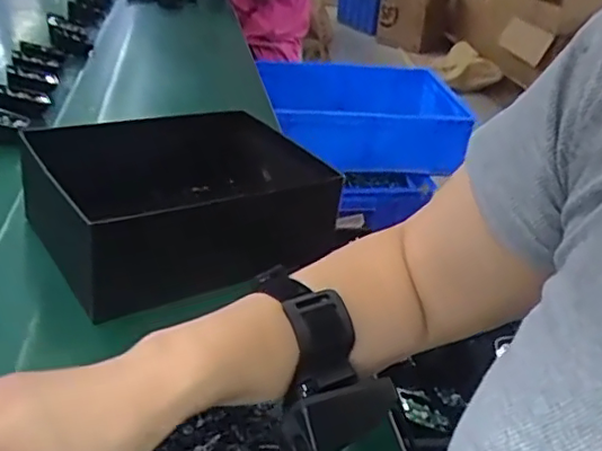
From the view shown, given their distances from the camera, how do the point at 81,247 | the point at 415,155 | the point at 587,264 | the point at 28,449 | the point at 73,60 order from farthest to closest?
the point at 415,155, the point at 73,60, the point at 81,247, the point at 28,449, the point at 587,264

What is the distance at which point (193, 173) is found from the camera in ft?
2.094

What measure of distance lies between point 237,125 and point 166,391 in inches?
15.57

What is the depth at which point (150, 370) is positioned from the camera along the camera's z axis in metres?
0.279

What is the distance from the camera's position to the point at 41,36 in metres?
1.055

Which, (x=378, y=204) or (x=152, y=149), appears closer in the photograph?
(x=152, y=149)

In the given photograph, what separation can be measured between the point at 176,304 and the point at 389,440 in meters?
0.209

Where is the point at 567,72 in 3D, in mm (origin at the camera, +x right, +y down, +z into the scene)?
(110, -63, 261)

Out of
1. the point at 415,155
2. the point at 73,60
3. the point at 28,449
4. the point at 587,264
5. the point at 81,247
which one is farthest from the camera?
the point at 415,155

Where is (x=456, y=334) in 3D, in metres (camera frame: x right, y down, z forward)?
(0.095, 0.067, 0.387)

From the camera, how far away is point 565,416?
21.0cm

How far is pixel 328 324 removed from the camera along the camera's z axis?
1.125 ft

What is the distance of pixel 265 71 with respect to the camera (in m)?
1.341

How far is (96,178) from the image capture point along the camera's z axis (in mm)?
595

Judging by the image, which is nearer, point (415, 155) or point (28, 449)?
point (28, 449)

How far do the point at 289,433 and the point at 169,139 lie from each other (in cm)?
34.9

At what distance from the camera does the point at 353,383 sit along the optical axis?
34.7 centimetres

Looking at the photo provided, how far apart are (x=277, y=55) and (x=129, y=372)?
4.810ft

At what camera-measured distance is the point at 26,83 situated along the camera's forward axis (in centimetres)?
80.7

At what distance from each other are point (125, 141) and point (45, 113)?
26.4cm

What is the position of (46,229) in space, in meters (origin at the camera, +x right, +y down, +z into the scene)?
(-0.203, 0.003, 0.504)

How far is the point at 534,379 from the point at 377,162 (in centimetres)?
107.0
